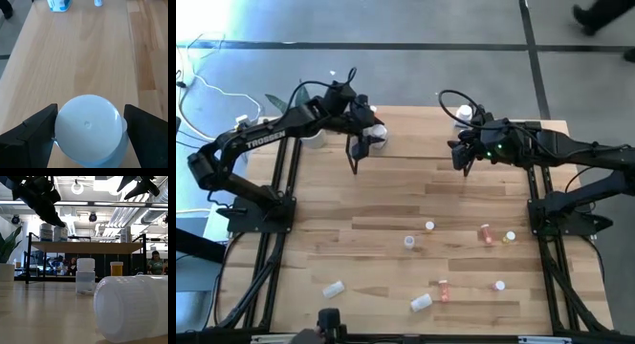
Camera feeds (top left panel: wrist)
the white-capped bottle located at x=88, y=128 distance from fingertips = 0.025 meters
